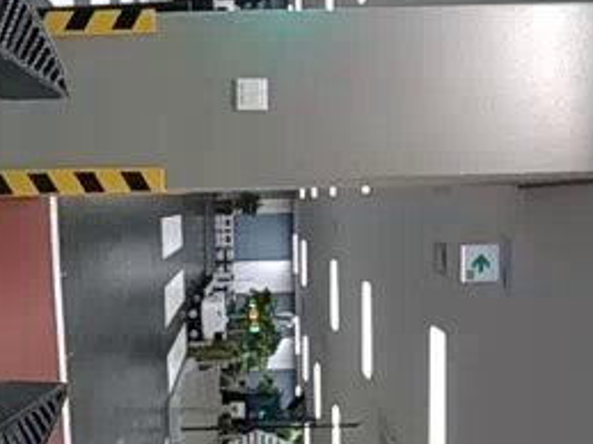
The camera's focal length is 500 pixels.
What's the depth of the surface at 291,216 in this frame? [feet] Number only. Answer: 39.0
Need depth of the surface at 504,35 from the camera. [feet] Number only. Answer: 6.9
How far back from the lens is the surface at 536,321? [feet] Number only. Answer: 9.3
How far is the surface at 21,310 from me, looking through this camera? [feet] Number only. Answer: 8.5
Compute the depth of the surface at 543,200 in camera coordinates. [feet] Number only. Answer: 9.0
